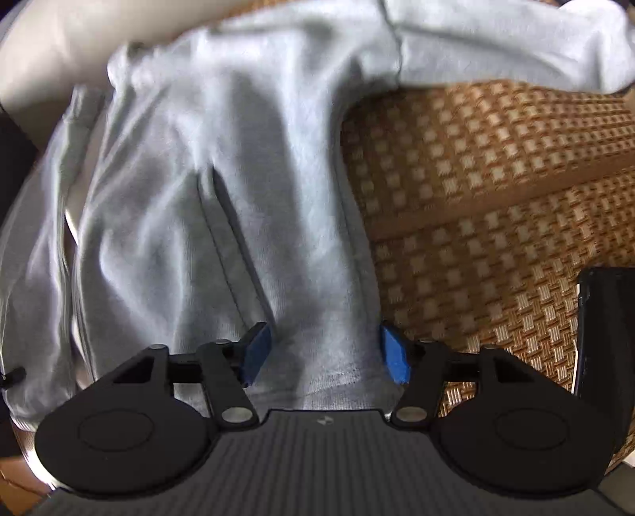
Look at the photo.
Q: I'd like to know the distance between the point at 358,109 and the point at 443,84.
a: 6.7cm
b: 3.3cm
A: a
Q: What's the distance to the point at 358,109 from the camera position?
a: 9.8cm
b: 18.3cm
A: b
Q: Quick one: depth of the point at 443,84?
a: 33.8cm
b: 8.3cm
c: 16.8cm
d: 4.1cm
A: c
Q: Measure the straight-line distance from the point at 491,249 to the point at 319,47.
a: 35.1cm
b: 19.0cm
A: b
Q: Camera distance of the point at 393,217?
a: 10.2cm
b: 16.5cm
A: b
Q: Say how far the point at 526,111 is from the point at 465,158.
a: 7.1cm
b: 1.8cm
c: 0.9cm
d: 3.6cm
A: a
Q: Can you tell how far the point at 319,47 is from the camera?
a: 17.9cm
b: 33.4cm
c: 62.4cm
A: a
